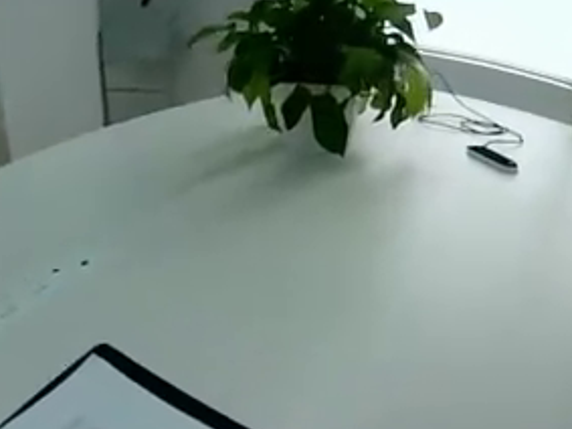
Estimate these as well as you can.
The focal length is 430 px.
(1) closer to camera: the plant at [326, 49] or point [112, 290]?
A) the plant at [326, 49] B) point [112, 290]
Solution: B)
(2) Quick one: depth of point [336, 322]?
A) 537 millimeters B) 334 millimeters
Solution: B)
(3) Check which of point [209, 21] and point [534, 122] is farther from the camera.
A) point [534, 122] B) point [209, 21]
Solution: B)
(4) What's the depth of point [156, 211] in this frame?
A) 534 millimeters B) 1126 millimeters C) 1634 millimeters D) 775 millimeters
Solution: A)
